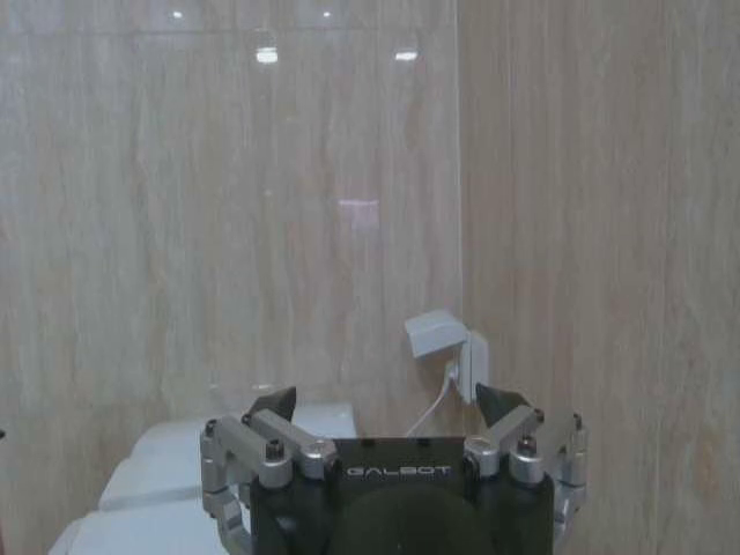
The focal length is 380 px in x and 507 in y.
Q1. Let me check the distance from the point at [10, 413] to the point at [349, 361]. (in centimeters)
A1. 65.2cm

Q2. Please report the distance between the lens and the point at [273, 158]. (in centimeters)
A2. 73.7cm

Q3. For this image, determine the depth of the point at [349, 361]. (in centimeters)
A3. 76.4cm

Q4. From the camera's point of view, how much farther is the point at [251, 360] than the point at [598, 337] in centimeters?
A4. 36.2cm

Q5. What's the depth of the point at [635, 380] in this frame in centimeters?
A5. 34.3cm

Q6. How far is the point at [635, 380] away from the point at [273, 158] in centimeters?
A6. 64.1cm

